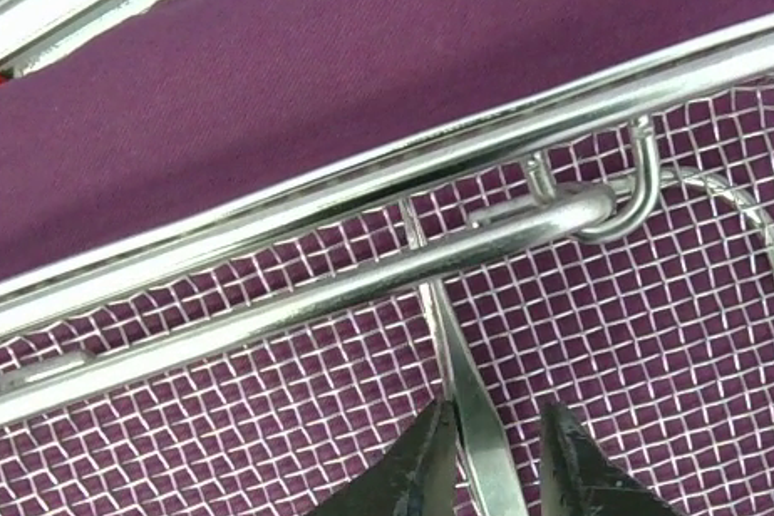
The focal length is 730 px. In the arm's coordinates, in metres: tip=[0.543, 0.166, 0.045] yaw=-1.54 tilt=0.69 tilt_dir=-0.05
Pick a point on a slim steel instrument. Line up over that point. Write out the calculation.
Slim steel instrument: pixel (488, 478)
Going straight down, the gripper lands at: (492, 402)
Gap right in the image ≈ -0.002 m
Gap up in the image ≈ -0.017 m
Image right, in the arm's axes = (cos(yaw), sin(yaw)) = (cos(-1.54), sin(-1.54)) = (0.031, -1.000)
Image up, in the arm's axes = (-sin(yaw), cos(yaw)) = (1.000, 0.031)
Move = gap right × image right + gap up × image up = -0.002 × (0.031, -1.000) + (-0.017) × (1.000, 0.031) = (-0.017, 0.001) m
Goal = tip + move = (0.543, 0.166) + (-0.017, 0.001) = (0.526, 0.167) m
Length of the move = √((-0.017)² + 0.001²) = 0.017 m
Lined up already (within 0.02 m)? 0.017 < 0.02, so yes
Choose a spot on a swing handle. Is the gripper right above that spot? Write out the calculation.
Swing handle: pixel (277, 319)
Going straight down, the gripper lands at: (492, 402)
Gap right in the image ≈ -0.033 m
Gap up in the image ≈ 0.029 m
Image right, in the arm's axes = (cos(yaw), sin(yaw)) = (cos(-1.54), sin(-1.54)) = (0.031, -1.000)
Image up, in the arm's axes = (-sin(yaw), cos(yaw)) = (1.000, 0.031)
Move = gap right × image right + gap up × image up = -0.033 × (0.031, -1.000) + 0.029 × (1.000, 0.031) = (0.028, 0.034) m
Goal = tip + move = (0.543, 0.166) + (0.028, 0.034) = (0.571, 0.200) m
Length of the move = √(0.028² + 0.034²) = 0.044 m
Lined up (within 0.02 m)? 0.044 ≥ 0.02, so no
